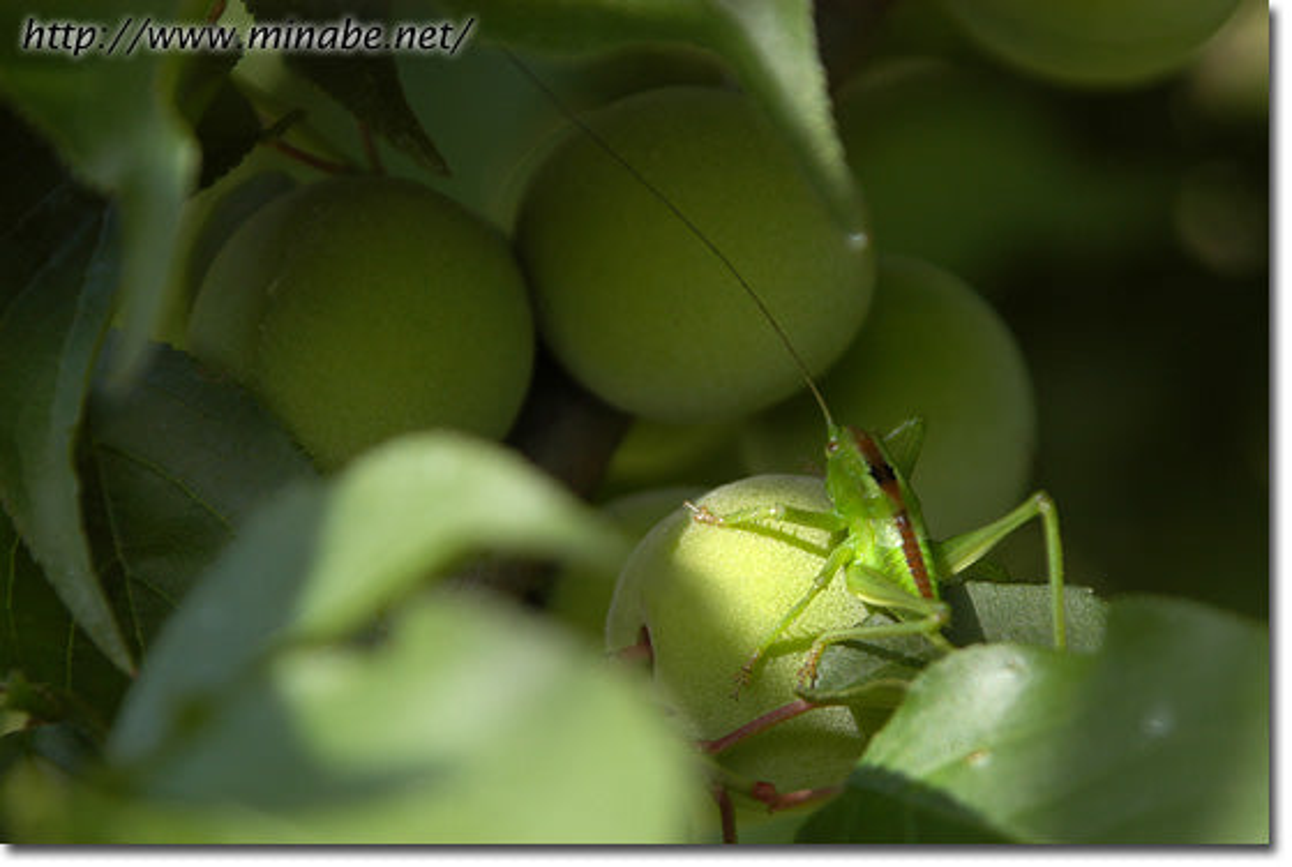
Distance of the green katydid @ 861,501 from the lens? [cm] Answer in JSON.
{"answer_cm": 24.2}
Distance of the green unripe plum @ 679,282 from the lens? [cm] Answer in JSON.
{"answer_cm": 24.9}
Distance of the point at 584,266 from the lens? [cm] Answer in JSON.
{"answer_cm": 25.2}
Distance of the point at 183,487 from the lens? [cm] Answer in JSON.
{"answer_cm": 22.5}
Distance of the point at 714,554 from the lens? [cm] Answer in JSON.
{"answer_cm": 22.9}
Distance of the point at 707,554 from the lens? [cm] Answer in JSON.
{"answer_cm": 22.9}
